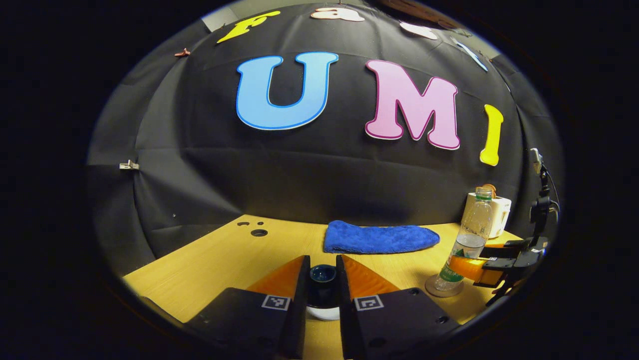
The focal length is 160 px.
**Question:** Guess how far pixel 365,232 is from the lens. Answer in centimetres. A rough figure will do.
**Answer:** 47 cm

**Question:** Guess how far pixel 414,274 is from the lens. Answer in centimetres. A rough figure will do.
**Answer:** 25 cm

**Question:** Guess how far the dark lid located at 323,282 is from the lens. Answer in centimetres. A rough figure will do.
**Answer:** 11 cm

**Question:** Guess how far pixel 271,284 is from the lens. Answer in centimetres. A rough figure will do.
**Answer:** 9 cm

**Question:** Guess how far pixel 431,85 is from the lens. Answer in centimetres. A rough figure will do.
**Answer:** 33 cm

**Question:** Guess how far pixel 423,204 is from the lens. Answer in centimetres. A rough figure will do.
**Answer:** 47 cm

